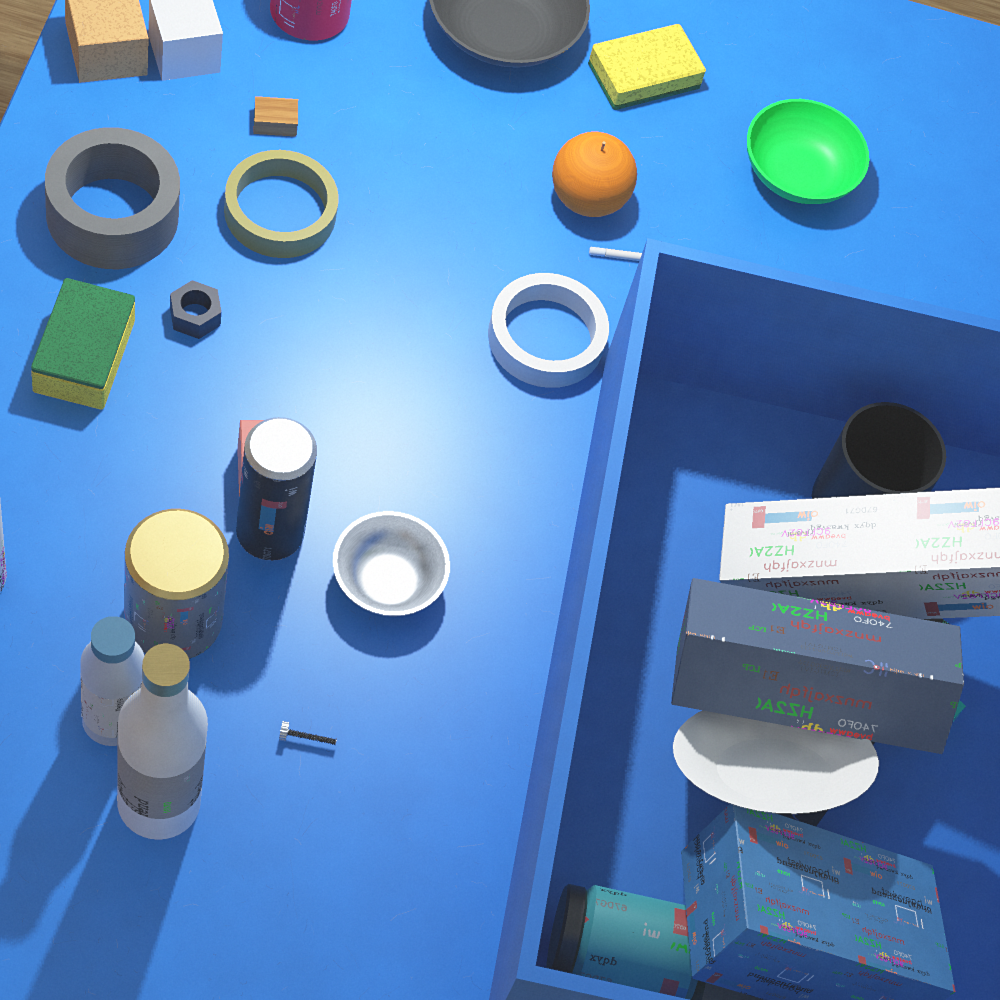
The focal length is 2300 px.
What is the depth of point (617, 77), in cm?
203.4
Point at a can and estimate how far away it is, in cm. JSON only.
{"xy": [175, 580], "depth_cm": 163.6}
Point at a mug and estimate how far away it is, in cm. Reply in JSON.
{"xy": [883, 454], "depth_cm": 188.3}
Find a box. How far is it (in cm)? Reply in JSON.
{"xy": [107, 39], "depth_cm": 194.2}
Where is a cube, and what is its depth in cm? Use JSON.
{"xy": [185, 37], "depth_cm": 195.3}
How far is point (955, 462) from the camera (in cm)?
191.5
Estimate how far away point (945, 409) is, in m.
1.879
